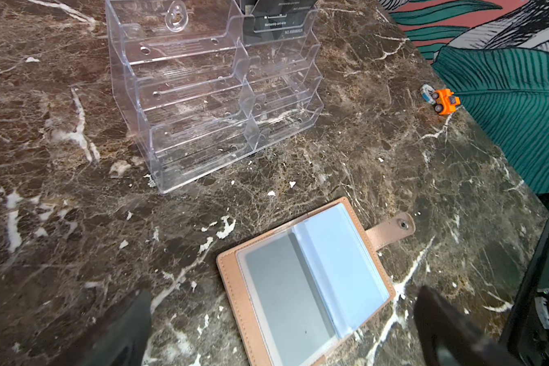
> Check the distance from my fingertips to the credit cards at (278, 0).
Roughly 24.2 centimetres
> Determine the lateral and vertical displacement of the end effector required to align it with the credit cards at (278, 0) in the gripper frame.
Left by 0.3 centimetres, up by 8.6 centimetres
